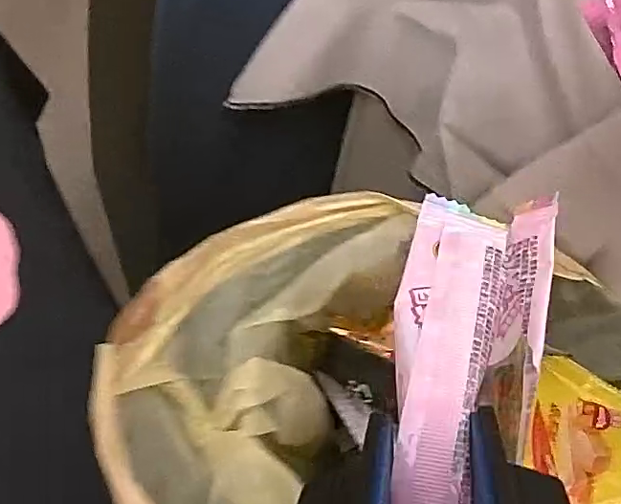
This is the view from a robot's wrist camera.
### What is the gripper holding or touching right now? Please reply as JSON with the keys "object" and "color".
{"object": "wrapper", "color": "pale pink"}

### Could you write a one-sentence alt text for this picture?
A dark gripper holds a pale pink wrapper over a lined container with other colorful packaging inside.

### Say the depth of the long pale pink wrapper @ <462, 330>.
12.8 cm

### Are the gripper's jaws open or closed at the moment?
Closed around something

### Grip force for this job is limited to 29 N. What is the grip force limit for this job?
The grip force limit is 29 N.

